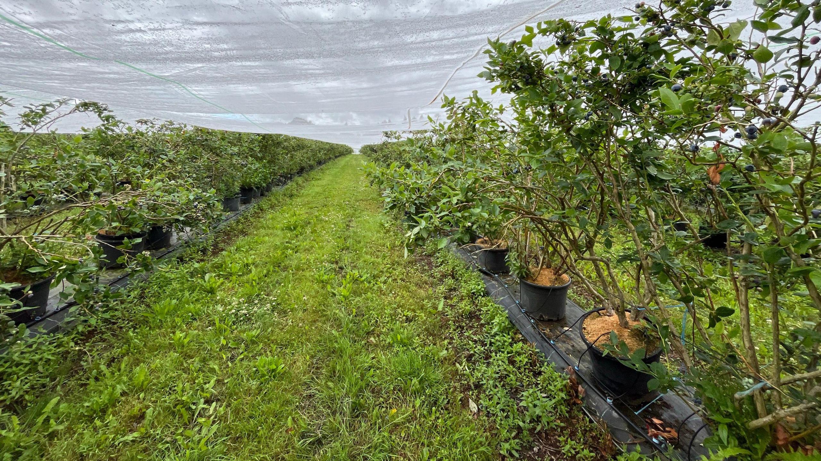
Q: Any idea how wide the black plastic pot near (x=617, y=369) is? Report lengths in metres.
A: Somewhere near 0.40 m.
